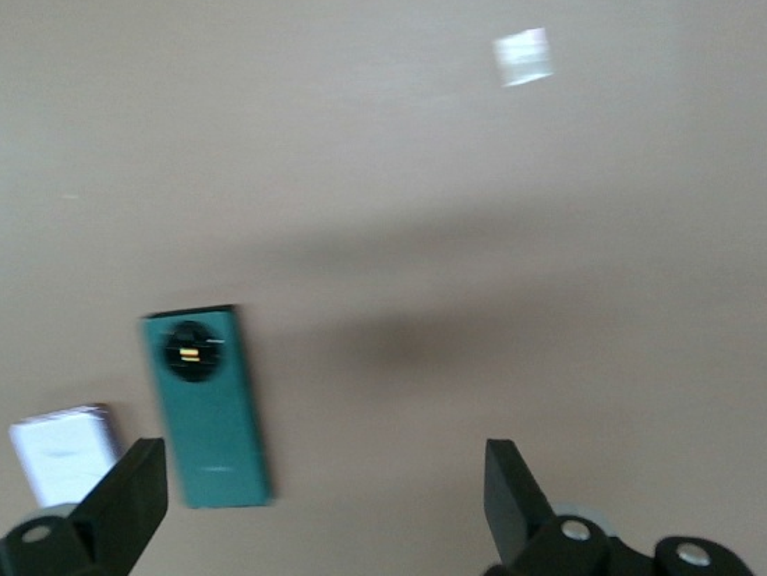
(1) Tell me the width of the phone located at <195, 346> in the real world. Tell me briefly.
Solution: Maybe 0.070 metres.
